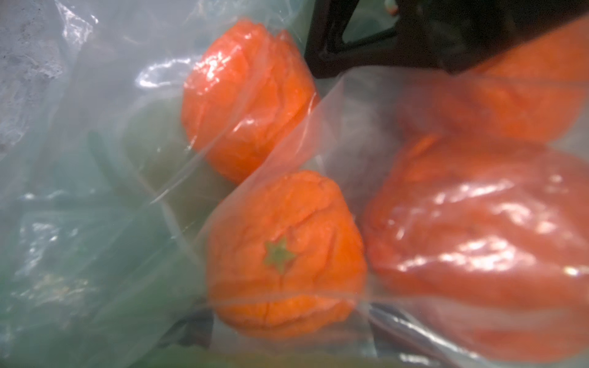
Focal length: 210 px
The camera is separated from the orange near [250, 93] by 86 millimetres.
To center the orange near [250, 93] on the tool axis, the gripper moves 17 millimetres to the left and 81 millimetres up.
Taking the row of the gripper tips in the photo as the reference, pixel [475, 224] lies above it.
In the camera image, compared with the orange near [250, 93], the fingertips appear lower.
